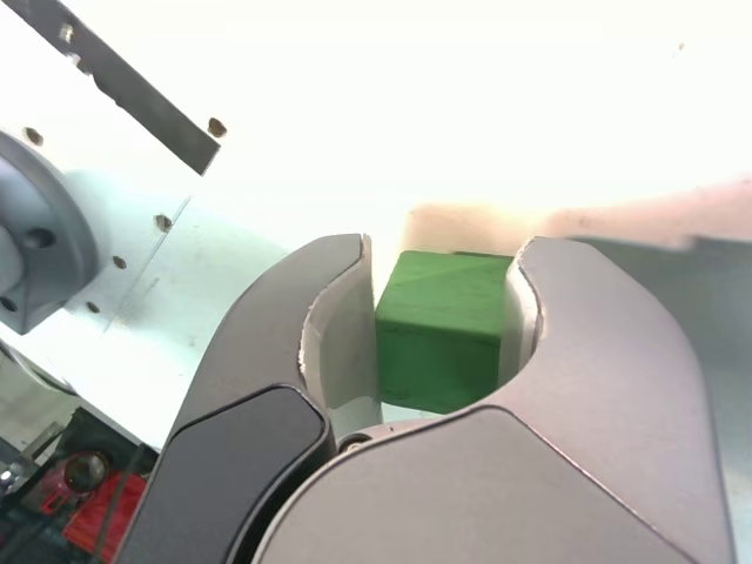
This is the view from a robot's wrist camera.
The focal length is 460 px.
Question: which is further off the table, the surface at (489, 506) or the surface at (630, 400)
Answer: surface at (489, 506)

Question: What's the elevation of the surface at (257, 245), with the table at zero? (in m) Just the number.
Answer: 0.000

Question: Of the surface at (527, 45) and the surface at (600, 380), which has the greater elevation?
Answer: surface at (600, 380)

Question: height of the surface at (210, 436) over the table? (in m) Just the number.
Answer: 0.116

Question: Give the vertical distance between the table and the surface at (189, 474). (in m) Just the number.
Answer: 0.122

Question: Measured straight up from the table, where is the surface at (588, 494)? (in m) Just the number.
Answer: 0.113

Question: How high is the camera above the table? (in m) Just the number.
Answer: 0.146

